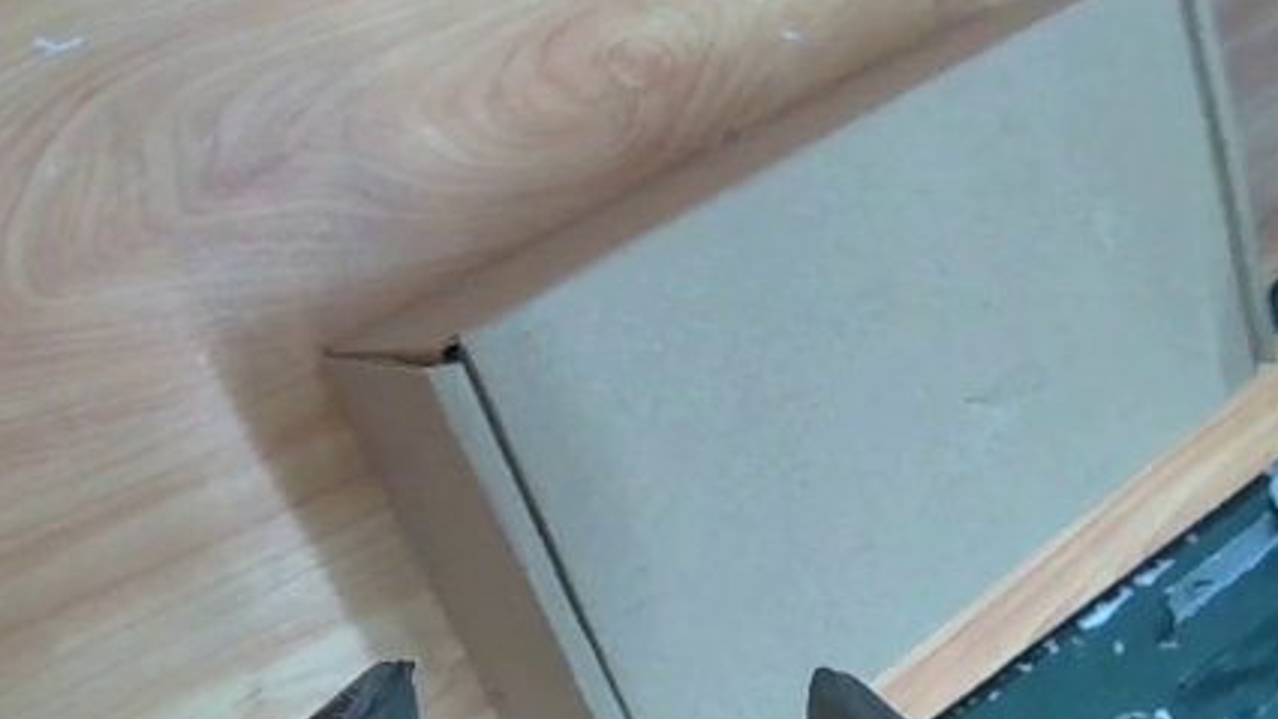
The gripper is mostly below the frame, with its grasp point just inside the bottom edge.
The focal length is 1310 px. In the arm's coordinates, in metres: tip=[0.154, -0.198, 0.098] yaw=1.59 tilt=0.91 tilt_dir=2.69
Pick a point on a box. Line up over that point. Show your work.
Box: at (744, 425)
Where the gripper would land: (336, 577)
Offset right in the image ≈ 0.051 m
Offset up in the image ≈ 0.029 m
Image right, in the arm's axes = (cos(yaw), sin(yaw)) = (cos(1.59), sin(1.59)) = (-0.019, 1.000)
Image up, in the arm's axes = (-sin(yaw), cos(yaw)) = (-1.000, -0.019)
Move = offset right × image right + offset up × image up = 0.051 × (-0.019, 1.000) + 0.029 × (-1.000, -0.019) = (-0.030, 0.050) m
New position = tip + move = (0.154, -0.198) + (-0.030, 0.050) = (0.124, -0.148) m
Distance to move = √((-0.030)² + 0.050²) = 0.058 m
Lined up before moving (within 0.02 m)? 0.058 ≥ 0.02, so no
